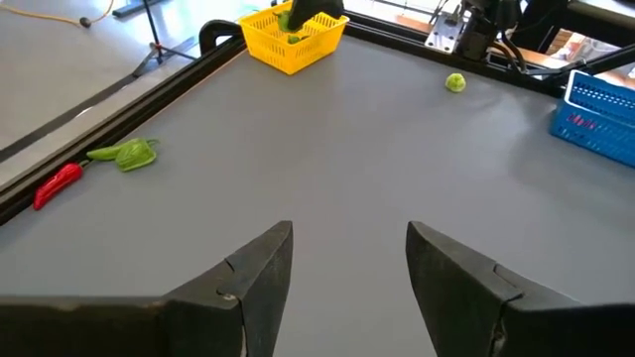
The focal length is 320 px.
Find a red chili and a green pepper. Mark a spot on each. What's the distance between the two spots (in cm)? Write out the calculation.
Red chili: pixel (69, 174), depth ≈ 31.7 cm
Green pepper: pixel (137, 154), depth ≈ 33.8 cm
Gap in the image plane ≈ 6.0 cm
Depth gap = 33.8 − 31.7 = 2.1 cm
Distance = √(gap in the image plane² + depth gap²) = √(6.0² + 2.1²) = 6.4 cm
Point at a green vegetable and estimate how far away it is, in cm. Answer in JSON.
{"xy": [104, 154], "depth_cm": 34.0}
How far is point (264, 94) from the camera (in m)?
0.457
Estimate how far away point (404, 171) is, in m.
0.386
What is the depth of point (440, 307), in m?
0.080
